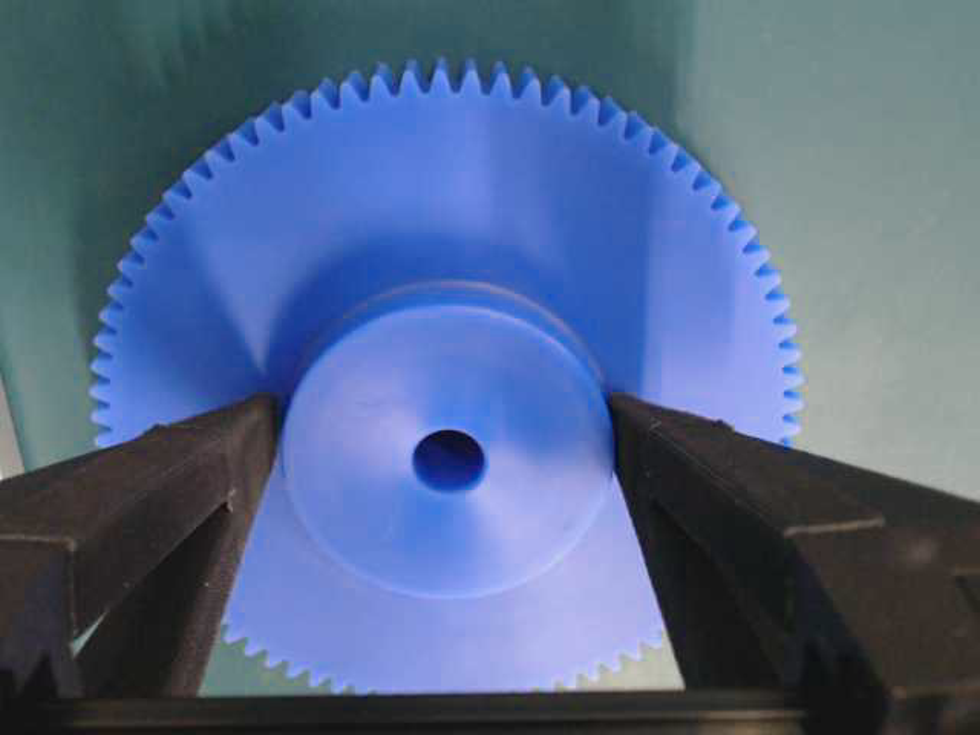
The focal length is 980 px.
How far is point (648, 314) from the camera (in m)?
0.165
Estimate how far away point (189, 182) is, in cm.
15.5
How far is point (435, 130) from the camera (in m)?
0.153
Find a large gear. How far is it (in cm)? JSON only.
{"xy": [440, 259], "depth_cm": 16.0}
